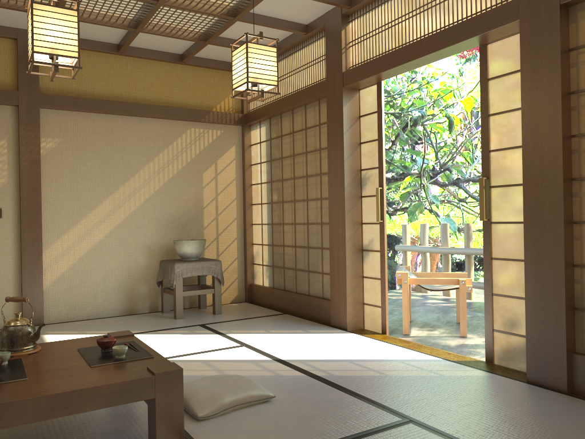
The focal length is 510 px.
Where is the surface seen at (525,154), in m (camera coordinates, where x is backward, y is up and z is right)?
(-3.09, 0.40, 1.42)

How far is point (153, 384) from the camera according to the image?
2.24 meters

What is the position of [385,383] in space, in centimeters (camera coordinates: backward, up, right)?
(-311, -101, 57)

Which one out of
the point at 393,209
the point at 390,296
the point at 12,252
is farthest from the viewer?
the point at 393,209

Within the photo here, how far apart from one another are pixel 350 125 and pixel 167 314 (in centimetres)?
286

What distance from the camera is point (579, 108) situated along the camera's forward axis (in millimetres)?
2903

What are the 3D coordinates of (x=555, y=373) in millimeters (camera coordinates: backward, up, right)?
(-2950, -897, 1532)

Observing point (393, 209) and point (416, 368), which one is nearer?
point (416, 368)

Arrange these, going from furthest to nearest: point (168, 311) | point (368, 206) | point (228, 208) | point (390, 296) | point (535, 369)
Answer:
point (390, 296) → point (228, 208) → point (168, 311) → point (368, 206) → point (535, 369)

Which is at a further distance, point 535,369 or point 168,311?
point 168,311

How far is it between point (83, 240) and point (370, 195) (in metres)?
3.10

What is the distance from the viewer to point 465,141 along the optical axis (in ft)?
32.5

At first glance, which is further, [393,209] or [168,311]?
[393,209]

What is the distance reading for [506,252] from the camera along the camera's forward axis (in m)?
3.44

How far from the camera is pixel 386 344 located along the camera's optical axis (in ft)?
13.3

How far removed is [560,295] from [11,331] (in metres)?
3.03

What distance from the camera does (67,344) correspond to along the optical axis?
9.35ft

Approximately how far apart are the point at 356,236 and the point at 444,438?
8.28 feet

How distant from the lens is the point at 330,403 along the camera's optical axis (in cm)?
279

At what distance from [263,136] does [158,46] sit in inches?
60.9

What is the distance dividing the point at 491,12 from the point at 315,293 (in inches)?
120

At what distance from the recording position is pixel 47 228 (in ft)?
17.2

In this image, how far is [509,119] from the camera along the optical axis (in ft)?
11.2
